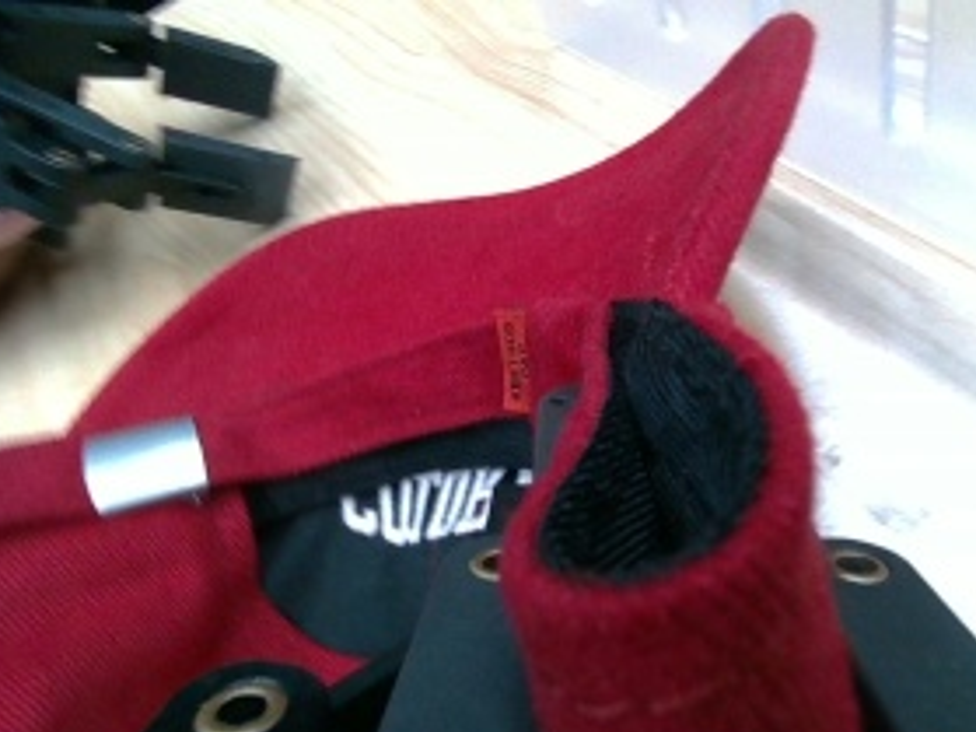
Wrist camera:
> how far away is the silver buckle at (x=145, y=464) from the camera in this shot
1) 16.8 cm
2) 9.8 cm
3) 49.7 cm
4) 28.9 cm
1) 16.8 cm
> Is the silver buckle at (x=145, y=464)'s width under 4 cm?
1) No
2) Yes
2) Yes
